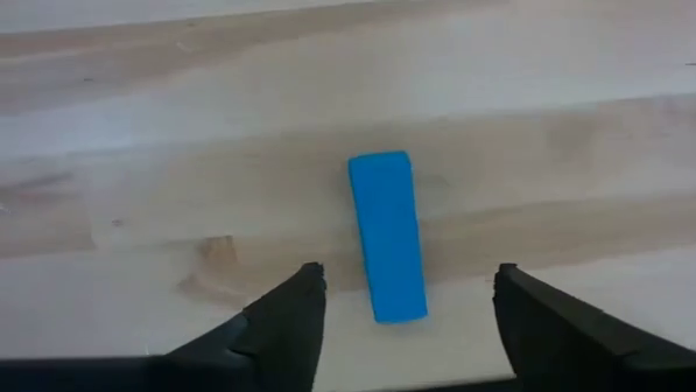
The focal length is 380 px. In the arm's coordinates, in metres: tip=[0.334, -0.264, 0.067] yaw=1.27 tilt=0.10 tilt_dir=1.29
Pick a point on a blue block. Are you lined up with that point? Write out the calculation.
Blue block: pixel (379, 169)
Going straight down, the gripper lands at: (388, 214)
Gap right in the picture ≈ -0.004 m
Gap up in the picture ≈ 0.020 m
Picture right, in the arm's axes = (cos(yaw), sin(yaw)) = (cos(1.27), sin(1.27)) = (0.296, 0.955)
Picture up, in the arm's axes = (-sin(yaw), cos(yaw)) = (-0.955, 0.296)
Move = gap right × picture right + gap up × picture up = -0.004 × (0.296, 0.955) + 0.020 × (-0.955, 0.296) = (-0.020, 0.002) m
Target = tip + move = (0.334, -0.264) + (-0.020, 0.002) = (0.314, -0.262) m
Length of the move = √((-0.020)² + 0.002²) = 0.02010 m
Lined up (within 0.02 m)? 0.02010 ≥ 0.02, so no
